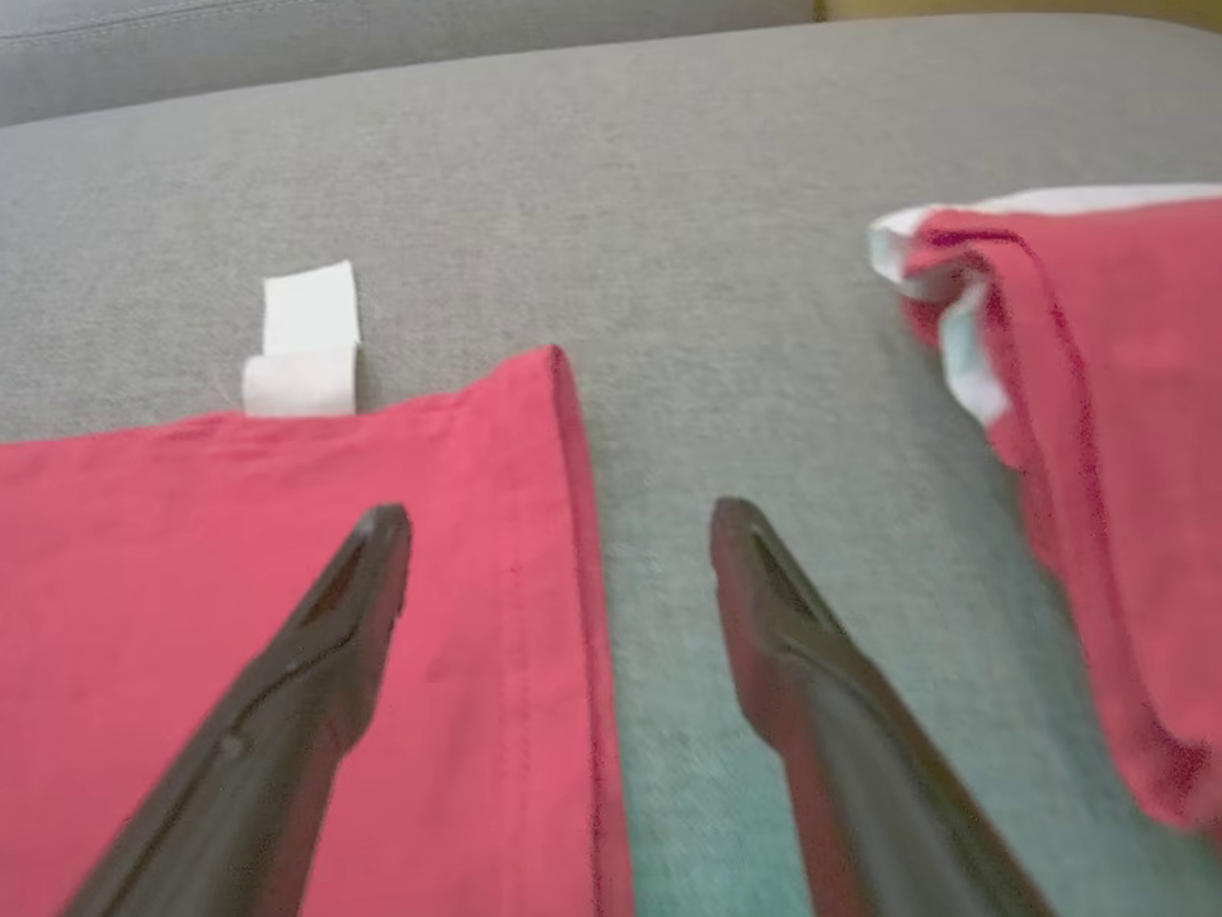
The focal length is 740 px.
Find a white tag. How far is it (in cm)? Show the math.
Location: (307, 345)
Endpoints: (263, 338), (358, 338)
Size in pixels = 358 - 263 = 95 px
True size ~ 2.6 cm
Distance = focal length * true size / size in pixels = 740 * 2.6 / 95 = 20.3 cm
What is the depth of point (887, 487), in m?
0.165
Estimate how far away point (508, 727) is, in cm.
14.0
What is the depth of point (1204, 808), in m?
0.105
